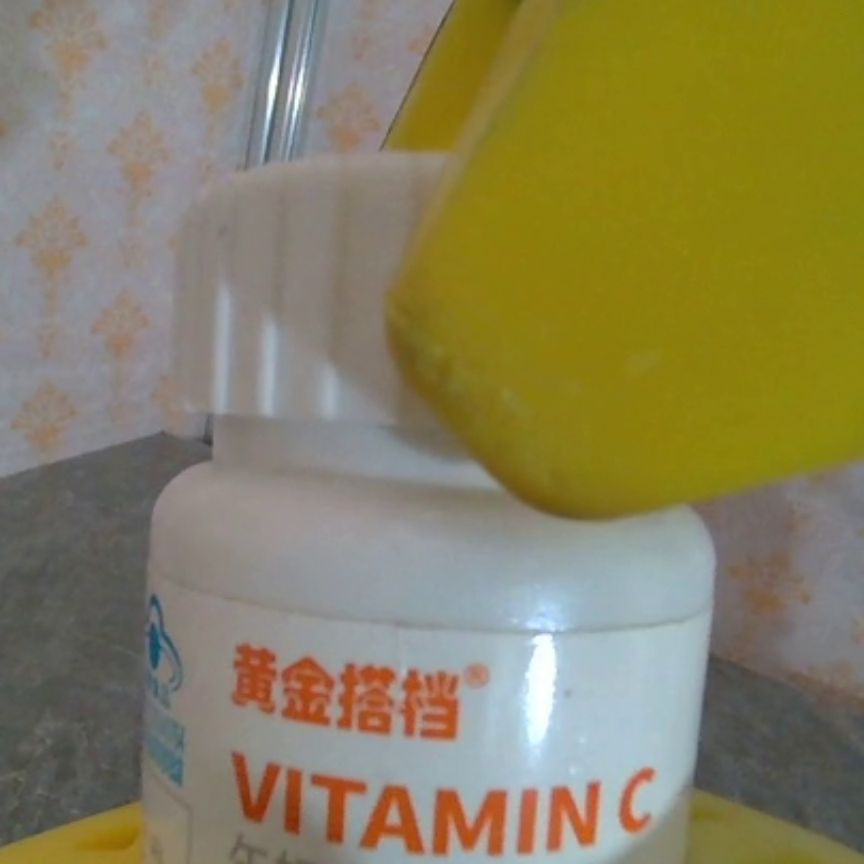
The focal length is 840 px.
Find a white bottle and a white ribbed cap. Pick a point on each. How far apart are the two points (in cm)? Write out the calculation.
White bottle: pixel (419, 737), depth: about 5.0 cm
White ribbed cap: pixel (291, 246), depth: about 5.0 cm
Offset in the image plane: about 3.0 cm
Depth offset = 5.0 - 5.0 = 0.0 cm
Total distance = sqrt(offset in the image plane^2 + depth offset^2) = sqrt(3.0^2 + 0.0^2) = 3.0 cm
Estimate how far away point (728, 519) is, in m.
0.628
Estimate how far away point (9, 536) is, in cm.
50.8
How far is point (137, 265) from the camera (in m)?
0.629
